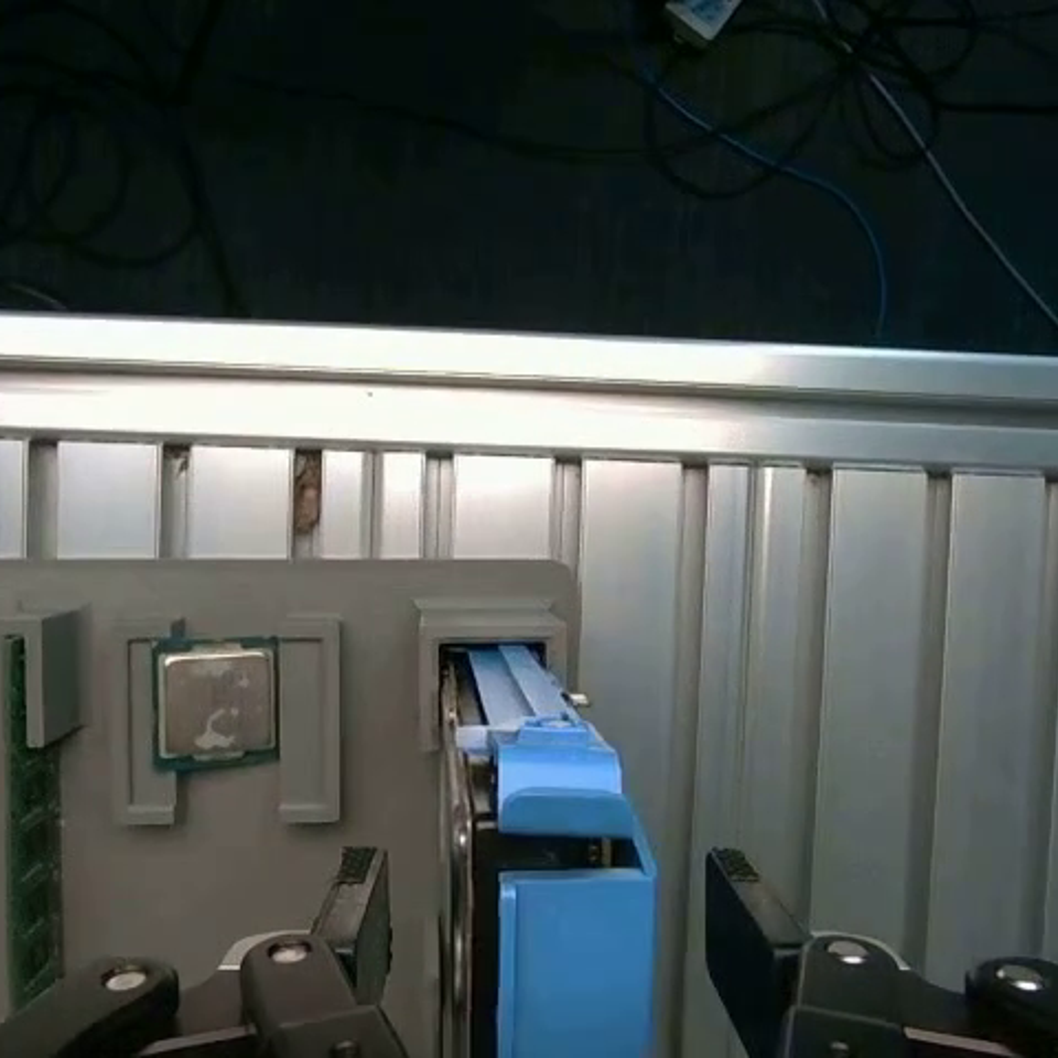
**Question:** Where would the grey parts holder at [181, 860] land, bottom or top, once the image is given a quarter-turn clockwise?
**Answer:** top

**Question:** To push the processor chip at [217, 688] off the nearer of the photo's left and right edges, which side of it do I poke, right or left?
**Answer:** right

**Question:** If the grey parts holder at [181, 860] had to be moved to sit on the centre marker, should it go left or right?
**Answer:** right

